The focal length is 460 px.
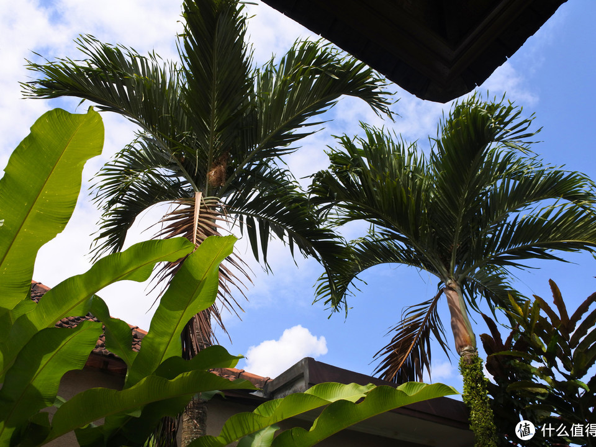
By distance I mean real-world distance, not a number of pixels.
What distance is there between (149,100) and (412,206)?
3.14 meters

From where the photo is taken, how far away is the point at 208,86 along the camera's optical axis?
4.54m

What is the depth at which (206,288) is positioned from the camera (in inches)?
66.3

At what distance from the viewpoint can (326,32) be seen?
127 centimetres

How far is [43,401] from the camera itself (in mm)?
1387

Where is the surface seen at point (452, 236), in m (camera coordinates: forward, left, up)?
(5.87, -1.94, -0.16)

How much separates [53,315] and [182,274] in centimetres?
43

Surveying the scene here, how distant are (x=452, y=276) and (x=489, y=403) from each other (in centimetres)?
154

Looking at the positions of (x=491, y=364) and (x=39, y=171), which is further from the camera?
(x=491, y=364)

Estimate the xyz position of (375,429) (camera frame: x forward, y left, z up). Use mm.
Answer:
(5464, -903, -2415)

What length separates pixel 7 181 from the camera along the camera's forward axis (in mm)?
1387

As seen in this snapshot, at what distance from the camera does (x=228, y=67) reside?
14.9ft

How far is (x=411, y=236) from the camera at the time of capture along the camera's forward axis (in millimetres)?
5743

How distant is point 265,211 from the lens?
478 centimetres

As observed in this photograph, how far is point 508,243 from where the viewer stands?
5.77 metres

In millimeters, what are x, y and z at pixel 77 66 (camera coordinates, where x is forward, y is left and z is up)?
(4583, 2205, 1566)

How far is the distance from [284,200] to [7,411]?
354 cm

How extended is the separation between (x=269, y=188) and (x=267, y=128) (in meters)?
0.65

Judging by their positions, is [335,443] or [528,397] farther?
[335,443]

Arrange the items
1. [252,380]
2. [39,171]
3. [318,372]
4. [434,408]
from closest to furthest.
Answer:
[39,171]
[318,372]
[434,408]
[252,380]

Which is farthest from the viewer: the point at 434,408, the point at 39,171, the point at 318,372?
the point at 434,408

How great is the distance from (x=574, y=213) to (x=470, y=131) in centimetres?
160

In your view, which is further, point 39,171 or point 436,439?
point 436,439
